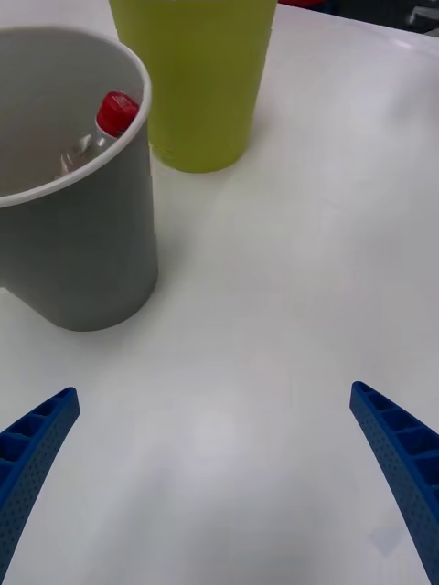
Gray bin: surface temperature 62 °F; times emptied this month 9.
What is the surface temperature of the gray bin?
62 °F
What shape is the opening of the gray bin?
The opening is round.
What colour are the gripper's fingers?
Blue
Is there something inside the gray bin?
Yes, there is.
Estimate how far from the lens the gray bin located at x=83, y=229 is.
9.9 inches
